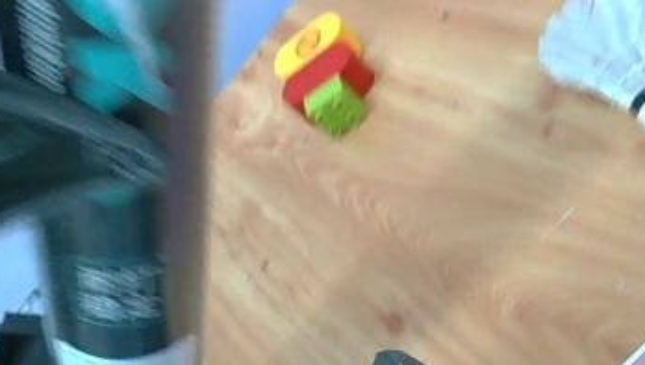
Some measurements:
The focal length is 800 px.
Q1. Which one is more in the foreground, the spot at <573, 202> or the spot at <225, 189>?
A1. The spot at <573, 202>.

Q2. Tell me: the spot at <421, 186> or the spot at <21, 276>, which is nearer the camera?
A2. The spot at <421, 186>.

Q3. Which sits closer to the camera, the spot at <264, 49> or the spot at <569, 160>, in this frame?
A3. The spot at <569, 160>.

Q4. Give me the depth of the spot at <408, 204>.
A4. ~52.9 cm.

Q5. How far do you reckon the spot at <408, 204> is from the spot at <225, 189>?
A5. ~19.3 cm.

